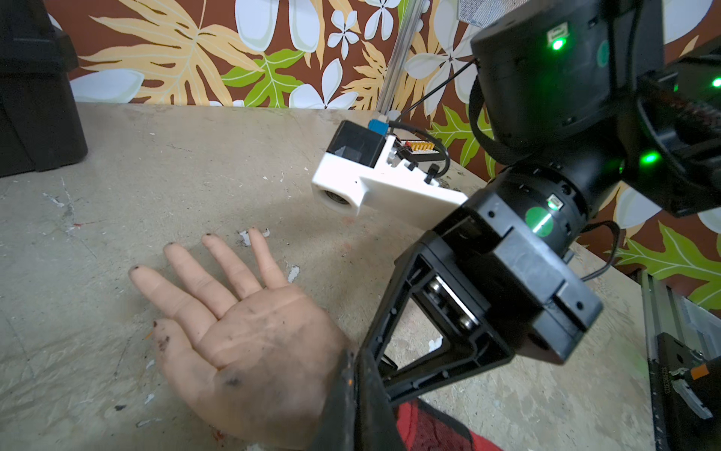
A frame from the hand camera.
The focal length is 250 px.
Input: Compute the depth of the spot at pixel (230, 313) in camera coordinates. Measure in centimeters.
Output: 16.2 centimeters
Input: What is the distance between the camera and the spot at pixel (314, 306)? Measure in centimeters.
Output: 17.6 centimeters
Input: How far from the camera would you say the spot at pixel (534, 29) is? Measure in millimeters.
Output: 107 millimeters
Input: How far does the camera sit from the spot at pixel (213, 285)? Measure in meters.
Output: 0.177 meters
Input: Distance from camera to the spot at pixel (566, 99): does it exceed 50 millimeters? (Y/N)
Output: Y
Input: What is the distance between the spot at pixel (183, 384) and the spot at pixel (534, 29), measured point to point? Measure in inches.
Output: 8.8 inches
